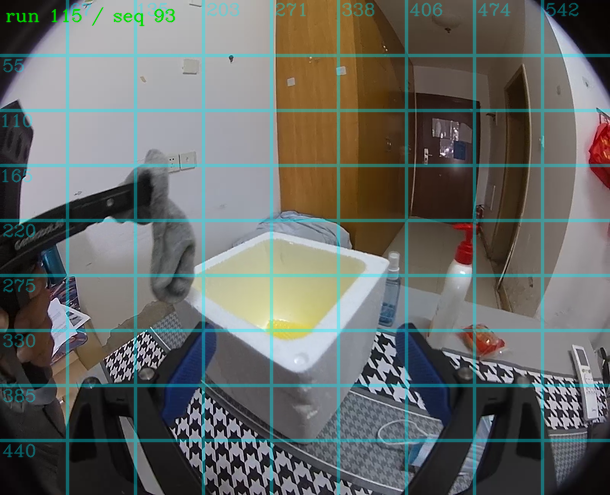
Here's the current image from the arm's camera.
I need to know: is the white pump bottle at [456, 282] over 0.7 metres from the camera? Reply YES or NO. NO
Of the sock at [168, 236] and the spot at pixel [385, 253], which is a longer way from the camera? the spot at pixel [385, 253]
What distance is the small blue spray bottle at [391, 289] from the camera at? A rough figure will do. About 0.35 metres from the camera.
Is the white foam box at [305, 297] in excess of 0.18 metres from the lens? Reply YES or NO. YES
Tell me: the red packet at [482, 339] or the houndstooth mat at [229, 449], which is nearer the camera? The houndstooth mat is closer.
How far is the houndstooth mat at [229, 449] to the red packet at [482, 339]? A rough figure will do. I'd say 0.40 metres.
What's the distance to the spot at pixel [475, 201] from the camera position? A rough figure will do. It's about 2.81 metres away.
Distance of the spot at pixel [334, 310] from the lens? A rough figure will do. Roughly 0.18 metres from the viewpoint.
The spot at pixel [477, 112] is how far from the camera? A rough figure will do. That's 2.20 metres.
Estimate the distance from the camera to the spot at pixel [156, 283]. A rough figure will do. Around 0.15 metres.
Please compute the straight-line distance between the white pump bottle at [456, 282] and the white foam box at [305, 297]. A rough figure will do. Just about 0.21 metres.
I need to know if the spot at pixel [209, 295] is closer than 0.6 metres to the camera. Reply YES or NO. YES
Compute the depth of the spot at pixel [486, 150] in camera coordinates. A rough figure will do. Looks like 2.39 metres.
